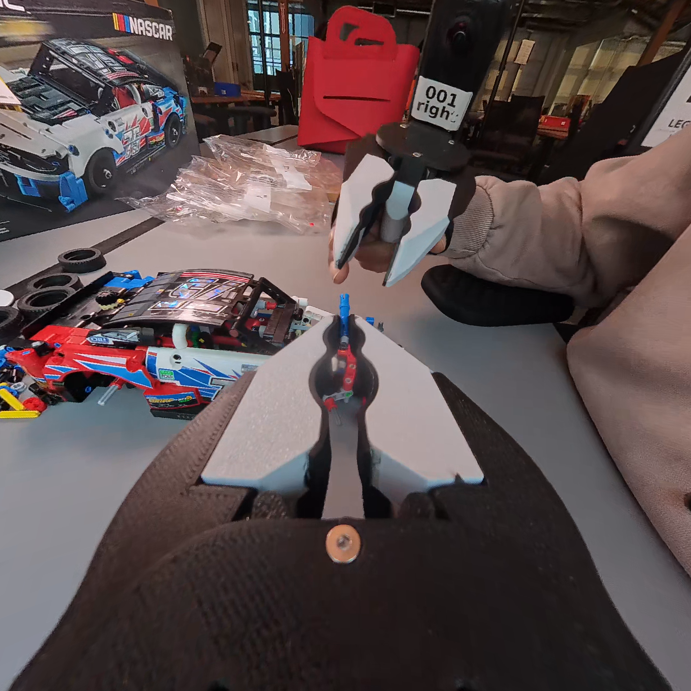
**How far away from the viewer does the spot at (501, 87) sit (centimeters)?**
Roughly 495.6 cm.

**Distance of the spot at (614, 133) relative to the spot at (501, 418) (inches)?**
Roughly 43.5 in.

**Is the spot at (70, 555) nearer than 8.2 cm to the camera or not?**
Nope.

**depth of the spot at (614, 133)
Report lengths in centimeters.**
Roughly 83.4 cm.

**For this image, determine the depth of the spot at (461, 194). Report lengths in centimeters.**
Roughly 19.9 cm.

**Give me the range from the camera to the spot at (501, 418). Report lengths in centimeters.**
Roughly 23.7 cm.

